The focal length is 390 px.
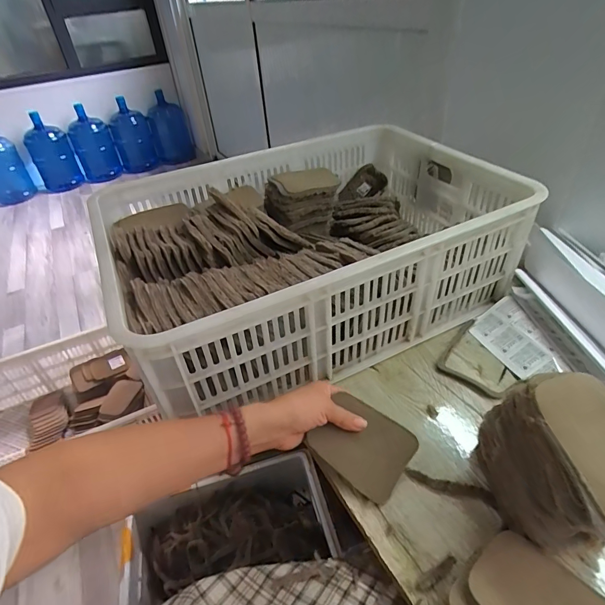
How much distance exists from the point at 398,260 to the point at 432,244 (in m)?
0.055

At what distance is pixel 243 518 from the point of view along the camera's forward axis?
746 mm

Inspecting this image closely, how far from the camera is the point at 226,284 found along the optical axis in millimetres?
483

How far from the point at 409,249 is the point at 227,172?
0.430 metres

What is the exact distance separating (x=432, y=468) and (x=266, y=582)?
22.3 centimetres

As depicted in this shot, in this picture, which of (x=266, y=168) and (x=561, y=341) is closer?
(x=561, y=341)

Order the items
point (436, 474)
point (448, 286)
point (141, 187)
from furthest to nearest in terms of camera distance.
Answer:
point (141, 187) → point (448, 286) → point (436, 474)

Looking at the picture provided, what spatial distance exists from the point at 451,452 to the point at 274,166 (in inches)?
23.87

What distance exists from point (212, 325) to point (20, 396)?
51.47 inches

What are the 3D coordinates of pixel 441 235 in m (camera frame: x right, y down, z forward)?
(0.174, -0.084, 0.491)

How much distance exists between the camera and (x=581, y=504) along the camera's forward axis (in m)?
0.309

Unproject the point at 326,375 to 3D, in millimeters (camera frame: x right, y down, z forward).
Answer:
(33, 100, 538)

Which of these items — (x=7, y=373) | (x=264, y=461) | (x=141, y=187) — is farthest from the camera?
(x=7, y=373)

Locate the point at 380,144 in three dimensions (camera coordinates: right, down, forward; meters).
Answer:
(0.174, -0.350, 0.869)

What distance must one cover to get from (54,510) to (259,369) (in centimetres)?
24.4

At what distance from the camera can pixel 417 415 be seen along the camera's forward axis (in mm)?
521

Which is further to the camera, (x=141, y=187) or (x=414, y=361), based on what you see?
(x=141, y=187)

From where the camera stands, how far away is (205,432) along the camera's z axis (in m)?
0.388

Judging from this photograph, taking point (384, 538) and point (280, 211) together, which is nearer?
point (384, 538)

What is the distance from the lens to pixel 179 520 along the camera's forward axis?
0.888 m

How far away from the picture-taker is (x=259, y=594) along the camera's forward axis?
0.415 metres

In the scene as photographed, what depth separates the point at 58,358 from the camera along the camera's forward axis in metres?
1.319

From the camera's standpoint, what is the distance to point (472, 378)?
0.568 meters
